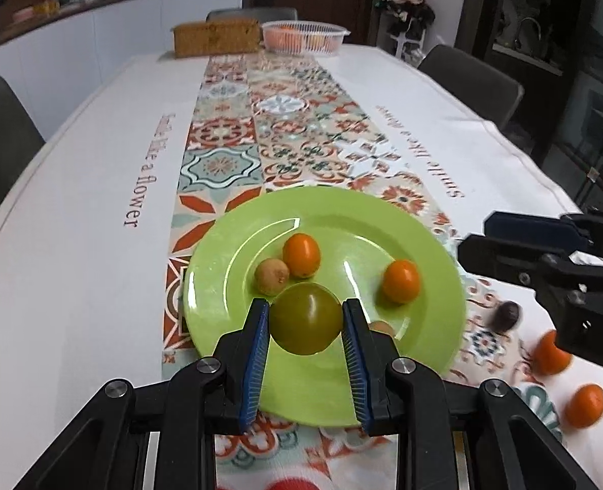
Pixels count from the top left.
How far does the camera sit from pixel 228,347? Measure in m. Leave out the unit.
0.092
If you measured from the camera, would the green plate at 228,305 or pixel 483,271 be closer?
pixel 483,271
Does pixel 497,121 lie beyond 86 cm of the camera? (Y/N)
N
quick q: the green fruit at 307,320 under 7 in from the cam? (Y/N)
Y
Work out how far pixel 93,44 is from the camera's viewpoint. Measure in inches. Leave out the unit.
46.2
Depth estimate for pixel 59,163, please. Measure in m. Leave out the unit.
0.356
